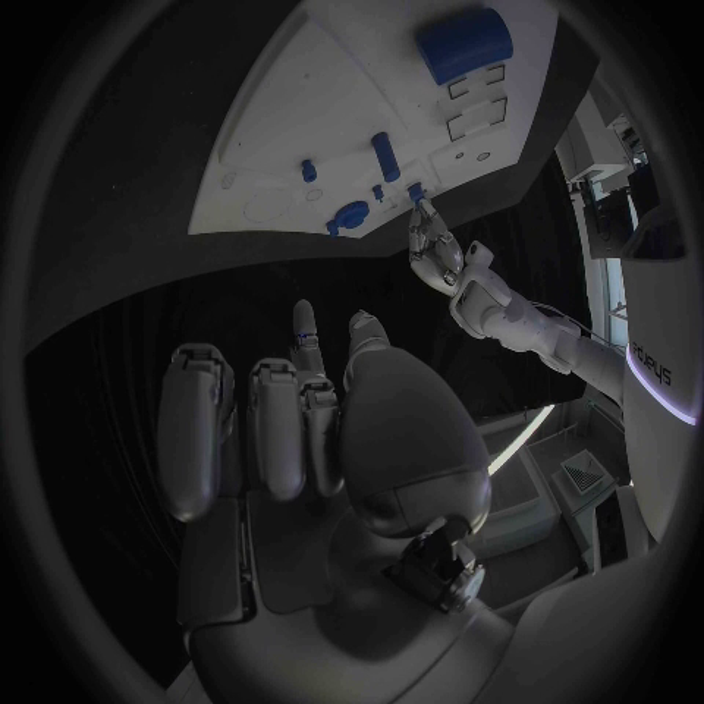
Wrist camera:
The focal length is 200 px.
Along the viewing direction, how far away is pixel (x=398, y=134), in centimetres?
14.3

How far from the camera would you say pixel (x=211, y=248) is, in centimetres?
24.0

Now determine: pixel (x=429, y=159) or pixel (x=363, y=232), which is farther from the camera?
pixel (x=363, y=232)

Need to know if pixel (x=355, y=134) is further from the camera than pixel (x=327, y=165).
no

